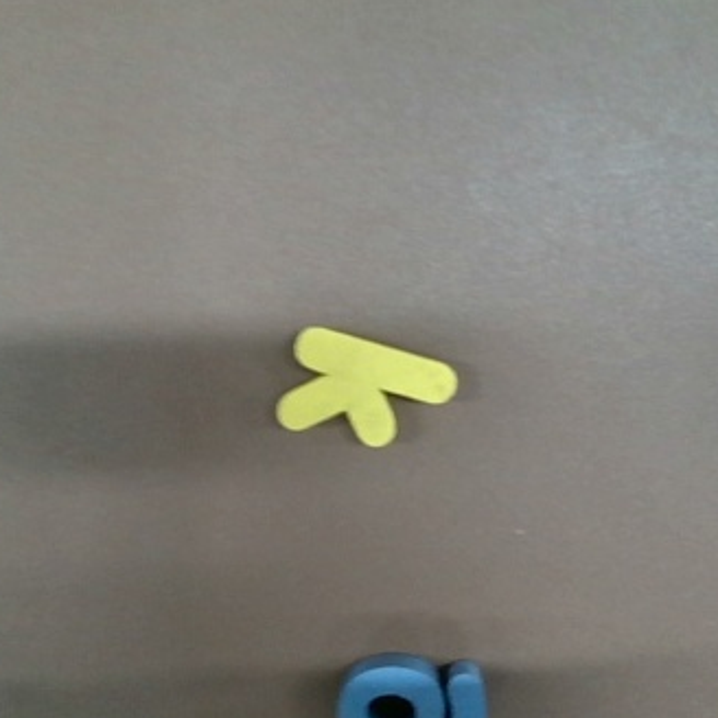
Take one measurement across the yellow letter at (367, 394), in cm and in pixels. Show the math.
Actual span ≈ 2.0 cm
Edges: (356, 436), (381, 343)
Span in pixels = √((381 - 356)² + (436 - 343)²) = 96 px
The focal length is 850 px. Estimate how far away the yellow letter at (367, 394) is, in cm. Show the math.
Depth = focal length · actual span / span in pixels = 850 · 2.0 / 96 = 17.7 cm
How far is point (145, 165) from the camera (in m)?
0.172
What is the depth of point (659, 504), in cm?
18.7
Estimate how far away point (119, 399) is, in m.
0.182
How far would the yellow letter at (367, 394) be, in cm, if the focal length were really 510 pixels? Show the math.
Depth = focal length · actual span / span in pixels = 510 · 2.0 / 96 = 10.6 cm
